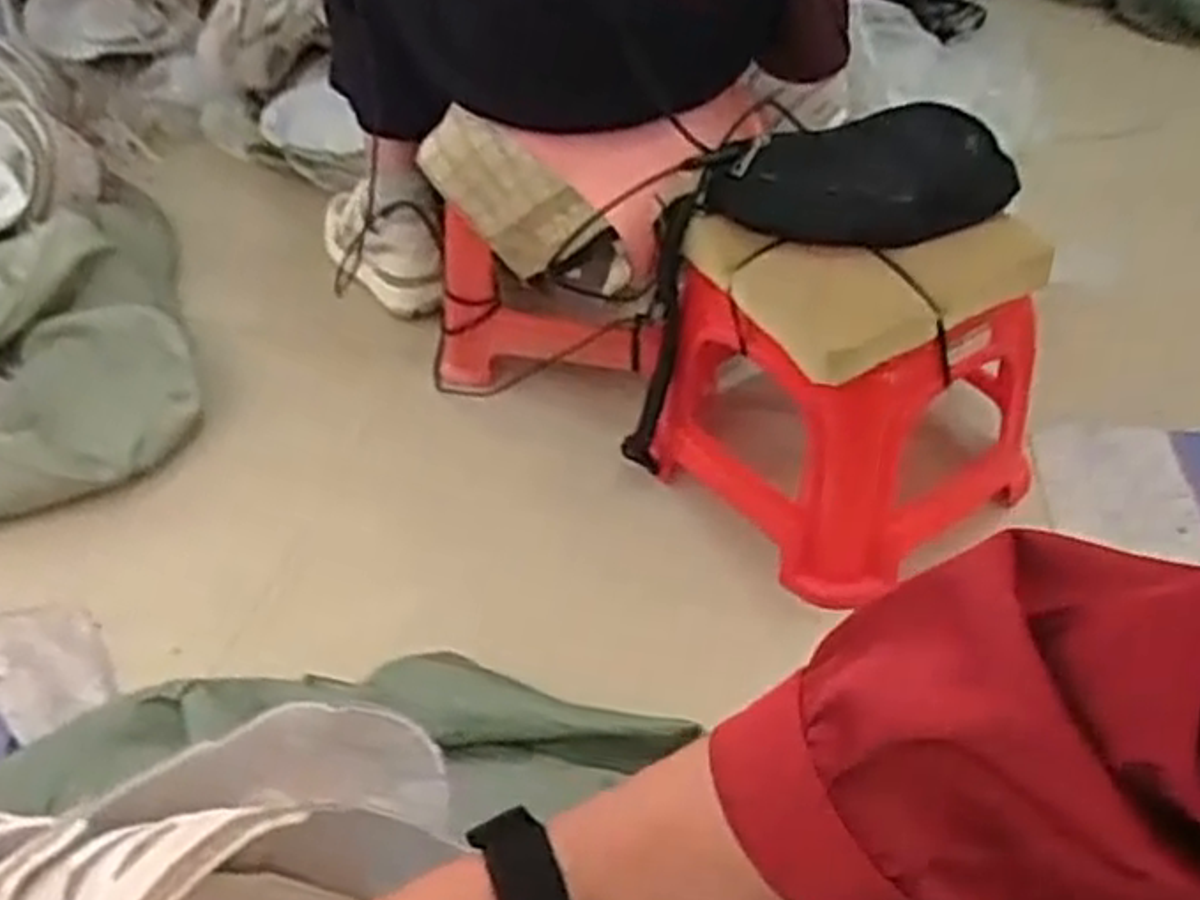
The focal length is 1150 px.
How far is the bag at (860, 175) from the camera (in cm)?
98.9
